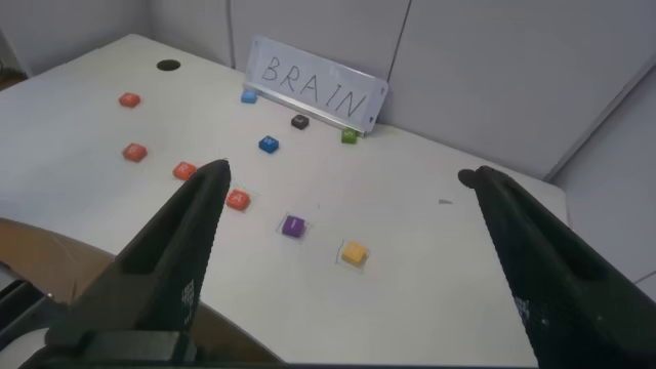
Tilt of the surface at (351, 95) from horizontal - 61°
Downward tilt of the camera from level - 47°
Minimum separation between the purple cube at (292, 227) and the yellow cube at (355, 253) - 0.075m
